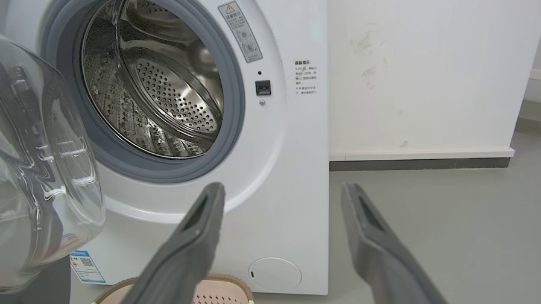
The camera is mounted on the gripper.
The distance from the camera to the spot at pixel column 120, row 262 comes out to 66.7 cm.
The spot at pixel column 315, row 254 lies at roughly 58.1 cm from the camera.
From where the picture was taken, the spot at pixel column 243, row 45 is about 43.9 cm away.
